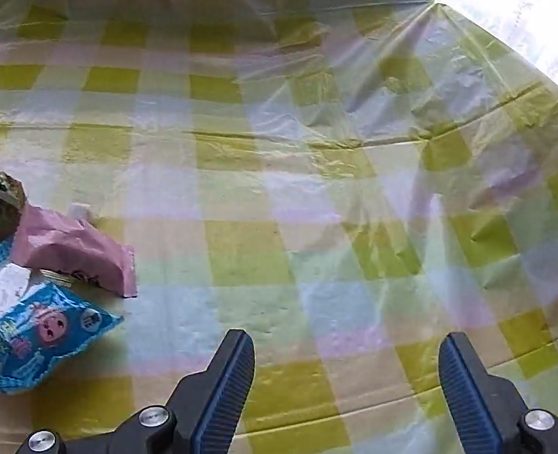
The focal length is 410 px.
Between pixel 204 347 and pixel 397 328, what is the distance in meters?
0.132

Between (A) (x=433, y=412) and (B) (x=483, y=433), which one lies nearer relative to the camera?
(B) (x=483, y=433)

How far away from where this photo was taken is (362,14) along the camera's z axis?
1.617ft

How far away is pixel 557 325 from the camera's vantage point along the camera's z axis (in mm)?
293

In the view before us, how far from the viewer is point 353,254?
304 mm

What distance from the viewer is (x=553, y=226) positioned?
0.315 metres

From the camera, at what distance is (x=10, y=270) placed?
17.5cm

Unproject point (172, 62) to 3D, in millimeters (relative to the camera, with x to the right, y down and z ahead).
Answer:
(-126, -185, 428)

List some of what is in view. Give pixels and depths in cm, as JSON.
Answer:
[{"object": "checked tablecloth", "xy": [351, 188], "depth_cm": 35.7}]

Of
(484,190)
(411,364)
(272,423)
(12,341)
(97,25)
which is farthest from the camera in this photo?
(97,25)

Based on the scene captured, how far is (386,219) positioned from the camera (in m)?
0.339

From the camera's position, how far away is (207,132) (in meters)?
0.354

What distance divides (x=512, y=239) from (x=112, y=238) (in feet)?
1.104

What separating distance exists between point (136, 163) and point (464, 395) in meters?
0.282

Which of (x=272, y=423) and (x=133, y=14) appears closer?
(x=272, y=423)

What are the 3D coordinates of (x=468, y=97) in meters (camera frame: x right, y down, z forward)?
(0.206, -0.146, 0.399)

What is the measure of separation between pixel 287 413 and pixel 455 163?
0.303 meters

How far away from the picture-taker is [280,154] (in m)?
0.364
